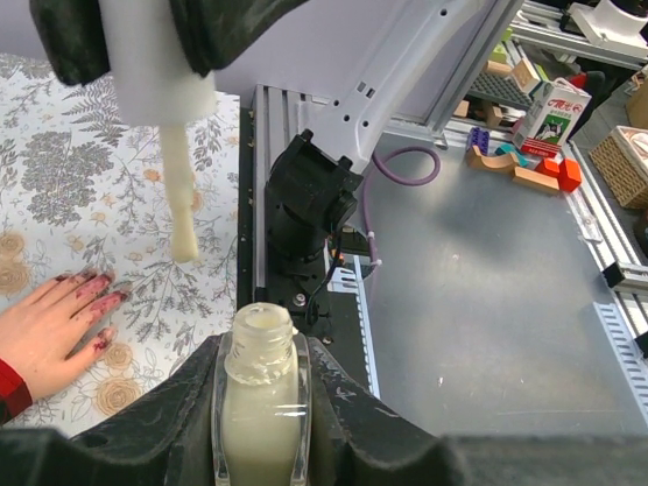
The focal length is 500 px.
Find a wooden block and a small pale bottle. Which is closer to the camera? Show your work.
Wooden block: at (527, 177), depth ≈ 78.6 cm
Small pale bottle: at (262, 360), depth ≈ 10.1 cm
Compare the depths: 10.1 < 78.6
Answer: small pale bottle
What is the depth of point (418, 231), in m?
0.677
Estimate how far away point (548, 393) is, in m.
0.574
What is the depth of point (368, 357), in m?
0.542
